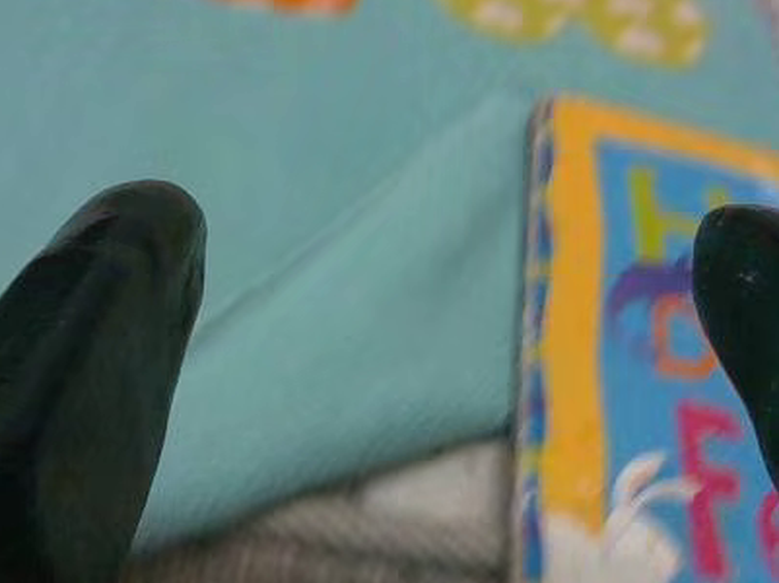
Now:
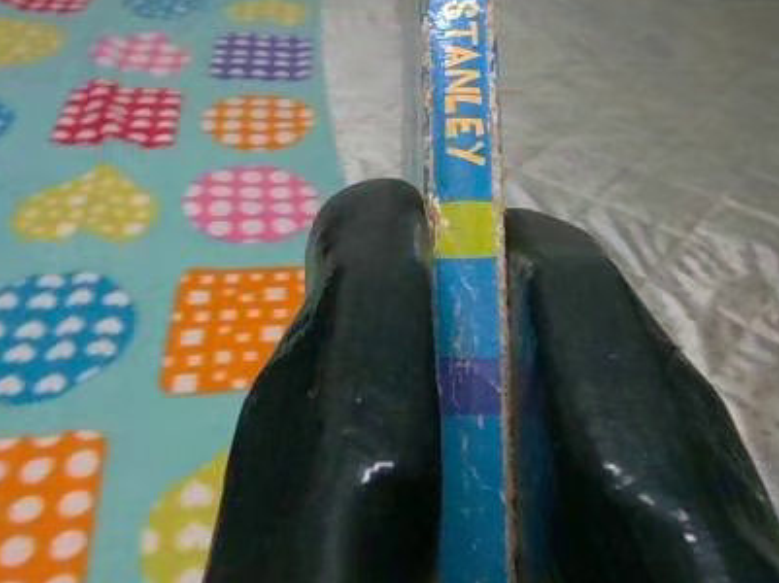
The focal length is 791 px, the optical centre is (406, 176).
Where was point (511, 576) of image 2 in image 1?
moved
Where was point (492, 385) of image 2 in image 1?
moved
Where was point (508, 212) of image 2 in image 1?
on the gripper
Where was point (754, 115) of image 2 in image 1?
out of view
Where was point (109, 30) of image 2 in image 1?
out of view
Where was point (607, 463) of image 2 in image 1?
on the gripper
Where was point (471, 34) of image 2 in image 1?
moved
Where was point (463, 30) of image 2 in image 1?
moved
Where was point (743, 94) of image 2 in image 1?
out of view
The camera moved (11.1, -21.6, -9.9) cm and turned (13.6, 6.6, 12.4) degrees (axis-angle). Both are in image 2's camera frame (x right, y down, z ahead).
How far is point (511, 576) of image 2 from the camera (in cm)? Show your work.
Same point in image 1: it moved, so can't triangulate
Depth by eye ≈ 6.4 cm
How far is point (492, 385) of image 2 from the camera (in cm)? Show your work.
Same point in image 1: it moved, so can't triangulate
Depth by eye ≈ 7.0 cm
